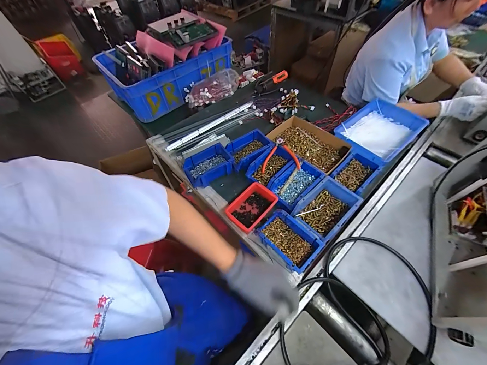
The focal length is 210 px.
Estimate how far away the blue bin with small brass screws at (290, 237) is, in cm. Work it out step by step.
Opposite edges: (266, 220), (313, 260)
Real size ~ 17.0 cm
Size in the image = sqrt((313 - 266)**2 + (260 - 220)**2) = 62 px
Depth = focal length * real size / size in the image = 210 * 17.0 / 62 = 57.6 cm
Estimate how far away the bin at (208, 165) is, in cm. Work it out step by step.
Opposite edges: (187, 177), (231, 156)
Real size ~ 17.4 cm
Size in the image = sqrt((231 - 187)**2 + (177 - 156)**2) = 49 px
Depth = focal length * real size / size in the image = 210 * 17.4 / 49 = 74.6 cm
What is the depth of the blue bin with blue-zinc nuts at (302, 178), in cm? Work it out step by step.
Opposite edges: (315, 167), (278, 205)
Real size ~ 17.2 cm
Size in the image = sqrt((315 - 278)**2 + (205 - 167)**2) = 53 px
Depth = focal length * real size / size in the image = 210 * 17.2 / 53 = 68.2 cm
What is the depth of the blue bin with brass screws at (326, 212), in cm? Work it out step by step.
Opposite edges: (345, 187), (308, 230)
Real size ~ 16.6 cm
Size in the image = sqrt((345 - 308)**2 + (230 - 187)**2) = 57 px
Depth = focal length * real size / size in the image = 210 * 16.6 / 57 = 61.2 cm
